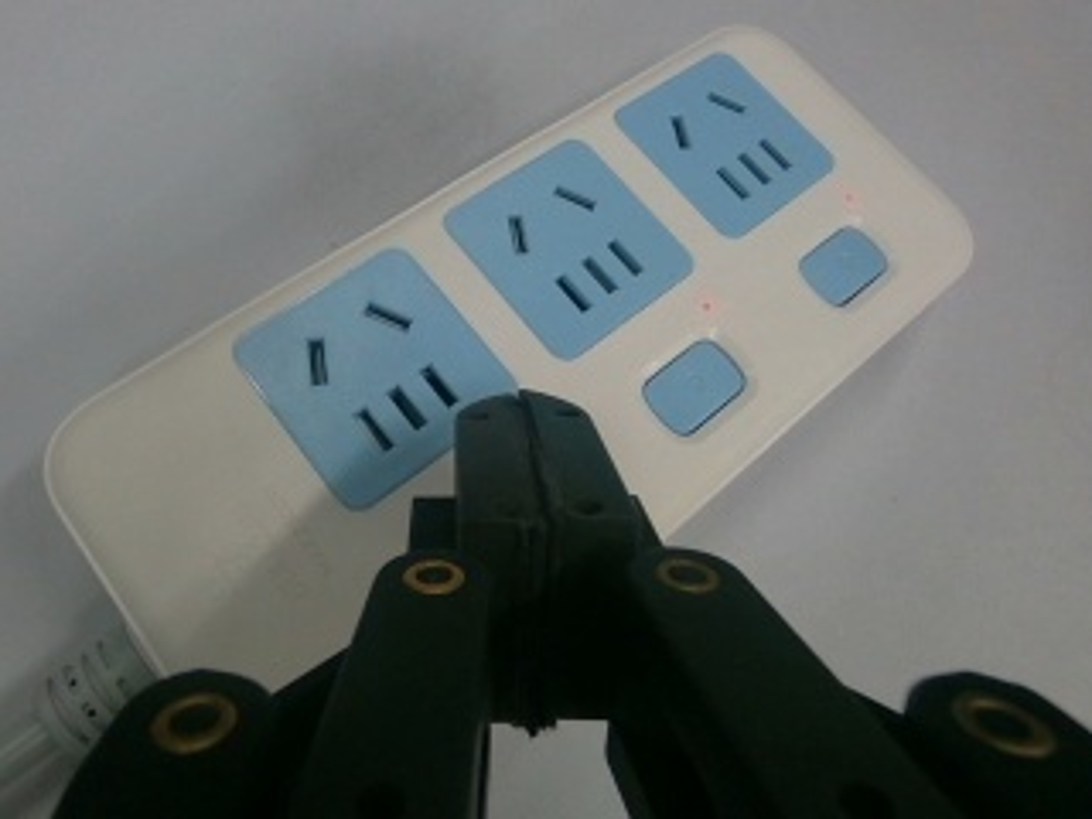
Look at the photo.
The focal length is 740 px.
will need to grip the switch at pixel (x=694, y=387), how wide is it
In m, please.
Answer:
0.011
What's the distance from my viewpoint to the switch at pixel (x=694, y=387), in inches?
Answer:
4.9
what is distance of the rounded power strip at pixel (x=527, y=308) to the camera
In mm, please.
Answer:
125
